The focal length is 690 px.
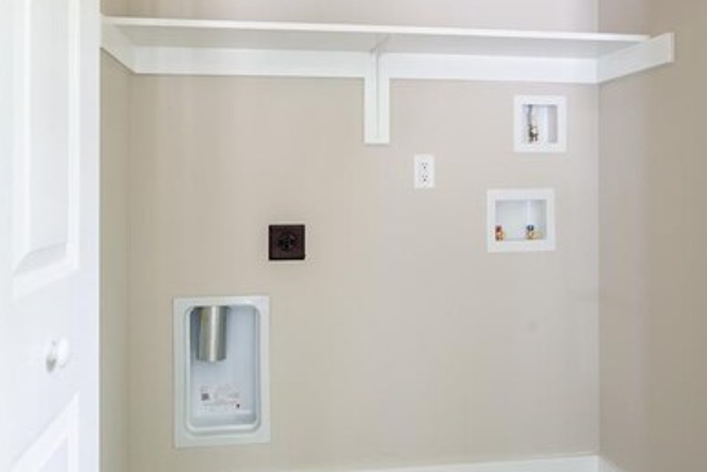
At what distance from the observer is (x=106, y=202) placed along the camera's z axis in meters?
1.89

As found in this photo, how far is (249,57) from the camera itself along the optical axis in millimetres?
2177

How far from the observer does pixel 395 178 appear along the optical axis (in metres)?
2.26

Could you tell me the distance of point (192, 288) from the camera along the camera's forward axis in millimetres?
2220

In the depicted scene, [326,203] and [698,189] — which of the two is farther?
[326,203]

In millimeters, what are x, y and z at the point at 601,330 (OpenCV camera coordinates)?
(857, 324, 2328)

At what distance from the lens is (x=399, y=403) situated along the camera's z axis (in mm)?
2302

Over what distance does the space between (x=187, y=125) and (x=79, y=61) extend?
112 cm

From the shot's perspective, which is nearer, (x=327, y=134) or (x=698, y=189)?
(x=698, y=189)

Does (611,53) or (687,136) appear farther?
(611,53)

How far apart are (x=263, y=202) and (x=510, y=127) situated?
33.7 inches

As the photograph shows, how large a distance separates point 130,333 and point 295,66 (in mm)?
969

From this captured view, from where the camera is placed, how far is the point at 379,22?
2.23 metres

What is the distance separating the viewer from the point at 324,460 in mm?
2288

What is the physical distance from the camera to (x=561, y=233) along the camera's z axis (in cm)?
232

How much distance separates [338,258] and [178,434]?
73cm

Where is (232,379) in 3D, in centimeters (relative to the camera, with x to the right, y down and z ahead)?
(-38, 46, 231)

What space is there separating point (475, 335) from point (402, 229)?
1.44ft

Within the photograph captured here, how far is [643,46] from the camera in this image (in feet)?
6.51

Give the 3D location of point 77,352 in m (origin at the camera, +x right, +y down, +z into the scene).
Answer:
(-0.41, 0.17, 1.08)

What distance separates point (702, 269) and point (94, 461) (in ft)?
4.89
